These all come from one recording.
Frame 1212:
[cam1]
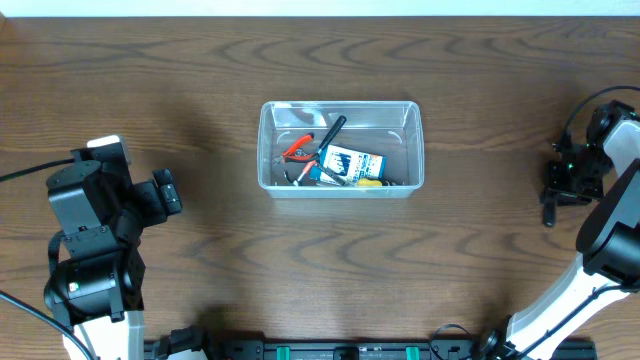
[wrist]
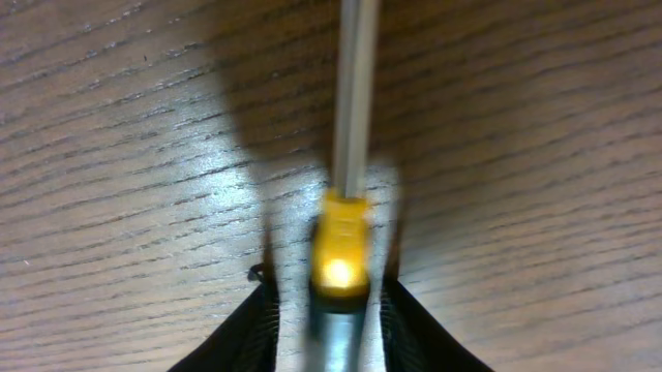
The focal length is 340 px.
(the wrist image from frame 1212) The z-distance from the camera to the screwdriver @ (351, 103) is 6.4 cm.
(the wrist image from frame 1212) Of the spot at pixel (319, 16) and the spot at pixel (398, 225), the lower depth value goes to the spot at pixel (319, 16).
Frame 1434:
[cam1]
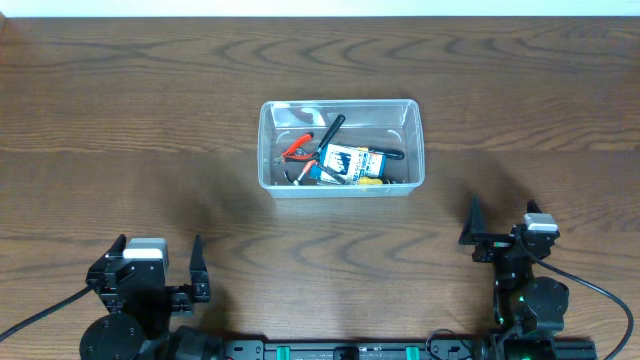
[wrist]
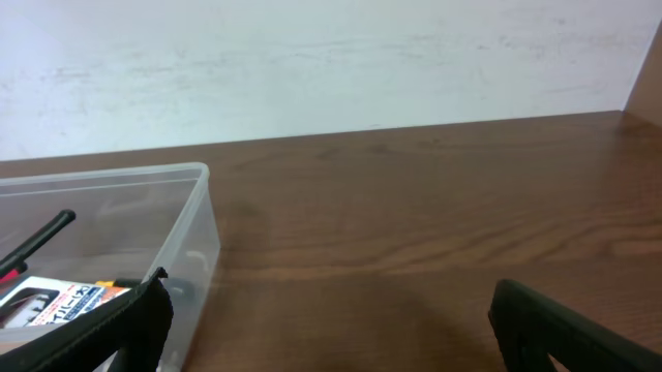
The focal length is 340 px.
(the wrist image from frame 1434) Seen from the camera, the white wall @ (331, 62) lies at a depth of 55.2 cm.
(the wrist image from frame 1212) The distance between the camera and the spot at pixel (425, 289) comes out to 9.4 cm.
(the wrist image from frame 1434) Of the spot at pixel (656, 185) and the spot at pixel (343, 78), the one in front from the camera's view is the spot at pixel (656, 185).
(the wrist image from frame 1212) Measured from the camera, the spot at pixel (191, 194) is 7.7 cm away.
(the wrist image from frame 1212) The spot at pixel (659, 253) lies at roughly 8.6 cm from the camera.
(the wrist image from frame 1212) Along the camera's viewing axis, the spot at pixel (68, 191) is 7.7 cm out.
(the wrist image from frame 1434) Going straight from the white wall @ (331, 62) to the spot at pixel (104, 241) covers 40.9 cm.
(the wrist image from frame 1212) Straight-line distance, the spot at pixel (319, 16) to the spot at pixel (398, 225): 4.9 cm.
